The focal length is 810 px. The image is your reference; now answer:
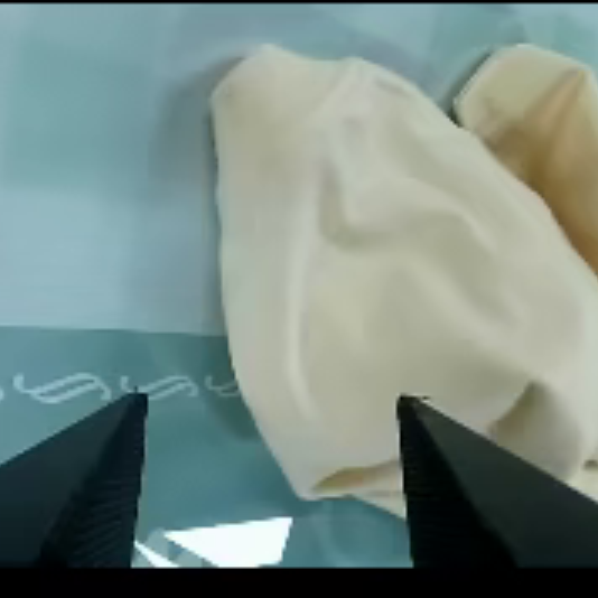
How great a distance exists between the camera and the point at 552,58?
1.119 ft

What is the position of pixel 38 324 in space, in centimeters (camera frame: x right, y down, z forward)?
(-7.4, 0.7, 22.9)

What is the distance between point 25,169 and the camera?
21.5 cm

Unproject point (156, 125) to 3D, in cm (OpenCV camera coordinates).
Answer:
(-4.2, -5.2, 23.9)

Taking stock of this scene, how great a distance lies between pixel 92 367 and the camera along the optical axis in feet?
0.802

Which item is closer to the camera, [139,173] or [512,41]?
[139,173]

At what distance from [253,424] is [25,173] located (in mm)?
128

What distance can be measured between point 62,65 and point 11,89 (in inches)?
0.62

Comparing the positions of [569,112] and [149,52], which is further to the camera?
[569,112]

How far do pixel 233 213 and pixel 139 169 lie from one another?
1.44 inches

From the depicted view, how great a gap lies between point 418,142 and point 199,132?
7.5 cm

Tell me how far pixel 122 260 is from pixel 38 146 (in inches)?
1.69

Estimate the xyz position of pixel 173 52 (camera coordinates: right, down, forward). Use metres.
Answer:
(-0.037, -0.073, 0.237)

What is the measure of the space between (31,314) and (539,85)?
0.756ft

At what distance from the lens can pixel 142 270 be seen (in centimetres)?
24.8

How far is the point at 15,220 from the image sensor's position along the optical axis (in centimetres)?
21.7

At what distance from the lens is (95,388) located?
24.7cm

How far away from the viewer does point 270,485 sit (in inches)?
12.26

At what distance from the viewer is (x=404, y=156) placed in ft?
0.898

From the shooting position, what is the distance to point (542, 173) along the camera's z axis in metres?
0.353
